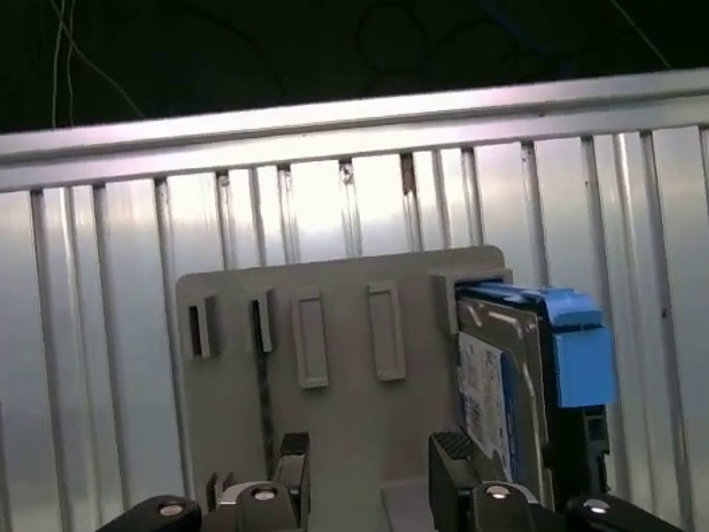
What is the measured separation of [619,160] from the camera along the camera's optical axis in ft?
1.15

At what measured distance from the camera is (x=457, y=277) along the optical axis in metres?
0.30

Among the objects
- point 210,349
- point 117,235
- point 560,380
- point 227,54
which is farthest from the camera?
point 227,54

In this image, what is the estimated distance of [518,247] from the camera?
13.66 inches

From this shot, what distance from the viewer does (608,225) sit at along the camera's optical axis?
35.0 cm

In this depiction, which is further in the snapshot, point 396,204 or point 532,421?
point 396,204

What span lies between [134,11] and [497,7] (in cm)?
78.9

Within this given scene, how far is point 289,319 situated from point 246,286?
33 mm

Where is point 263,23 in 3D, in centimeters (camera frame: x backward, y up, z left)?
(-112.8, 52.4, 19.6)

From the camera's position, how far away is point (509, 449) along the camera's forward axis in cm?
23.0

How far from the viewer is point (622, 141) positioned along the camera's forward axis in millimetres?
349

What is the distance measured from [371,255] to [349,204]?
36mm

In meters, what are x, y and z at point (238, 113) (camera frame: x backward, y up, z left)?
(-0.337, 0.098, 0.075)

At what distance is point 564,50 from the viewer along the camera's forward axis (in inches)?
45.49

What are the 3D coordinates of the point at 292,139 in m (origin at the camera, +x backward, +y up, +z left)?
(-0.340, 0.082, 0.040)

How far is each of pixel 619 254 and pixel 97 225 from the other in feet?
1.11

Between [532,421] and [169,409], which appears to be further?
[169,409]

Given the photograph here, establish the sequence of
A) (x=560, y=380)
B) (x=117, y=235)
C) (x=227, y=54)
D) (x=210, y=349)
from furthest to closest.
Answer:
(x=227, y=54)
(x=117, y=235)
(x=210, y=349)
(x=560, y=380)

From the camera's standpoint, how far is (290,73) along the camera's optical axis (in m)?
1.13

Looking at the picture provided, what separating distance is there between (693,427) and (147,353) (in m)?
0.35

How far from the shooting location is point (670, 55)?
116.6 centimetres

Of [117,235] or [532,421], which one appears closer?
[532,421]

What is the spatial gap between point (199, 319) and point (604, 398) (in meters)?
0.21
